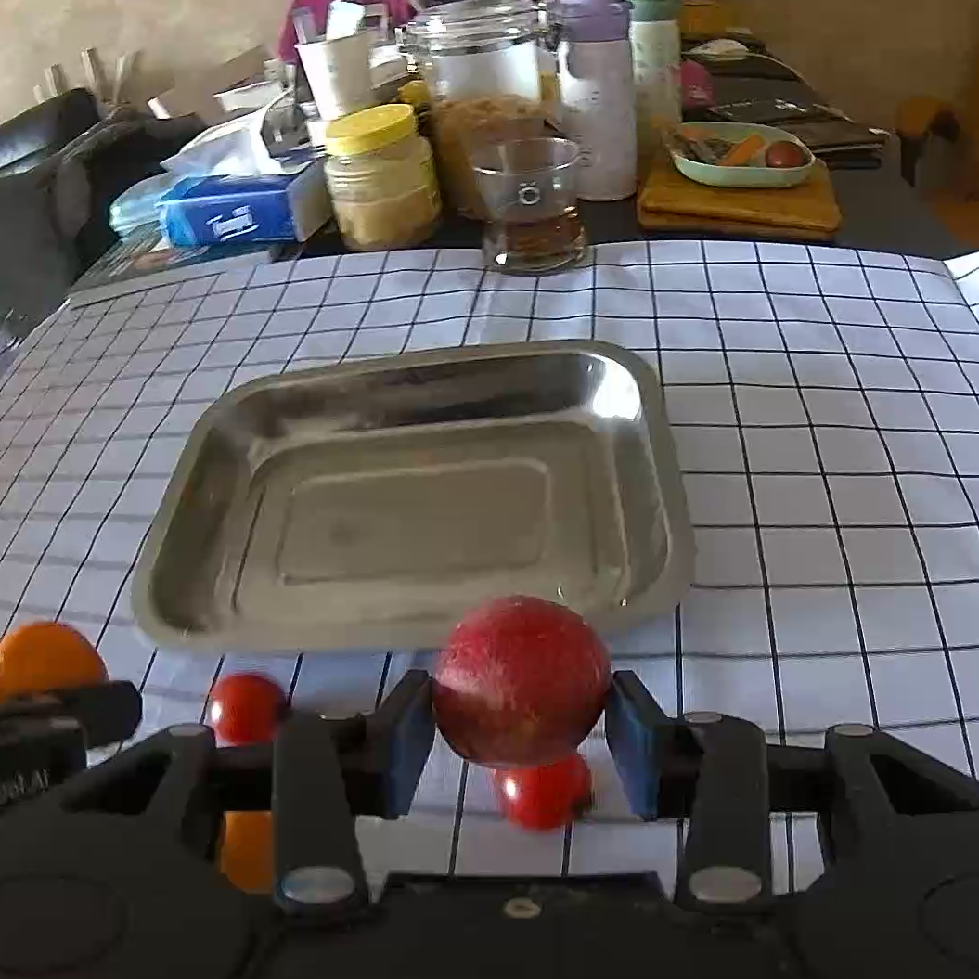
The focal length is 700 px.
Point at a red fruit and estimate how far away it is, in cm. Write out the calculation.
Position in the image: (521, 672)
Edges: (500, 766), (541, 599)
Size in the image = sqrt((541 - 500)^2 + (766 - 599)^2) = 172 px
True size: about 3.3 cm
Depth = focal length * true size / size in the image = 700 * 3.3 / 172 = 13.4 cm
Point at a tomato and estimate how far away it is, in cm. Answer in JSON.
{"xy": [536, 798], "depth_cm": 22.3}
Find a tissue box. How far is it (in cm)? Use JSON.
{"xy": [201, 207], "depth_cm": 53.3}
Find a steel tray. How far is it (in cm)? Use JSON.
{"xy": [346, 505], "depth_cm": 35.6}
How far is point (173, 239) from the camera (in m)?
0.57
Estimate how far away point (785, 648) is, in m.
0.28
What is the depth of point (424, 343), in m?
0.44
